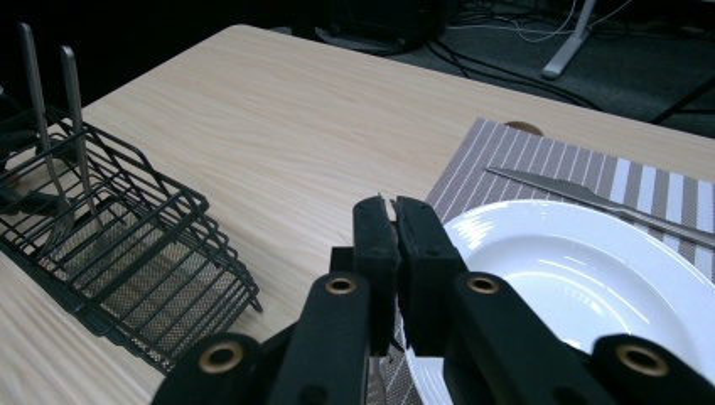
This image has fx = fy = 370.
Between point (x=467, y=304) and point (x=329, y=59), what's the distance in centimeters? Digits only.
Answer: 55.0
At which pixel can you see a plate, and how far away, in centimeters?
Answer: (x=572, y=253), 28.6 cm
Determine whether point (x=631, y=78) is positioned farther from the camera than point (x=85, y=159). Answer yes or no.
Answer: Yes
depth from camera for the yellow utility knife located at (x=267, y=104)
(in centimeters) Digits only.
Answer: No yellow utility knife in this image
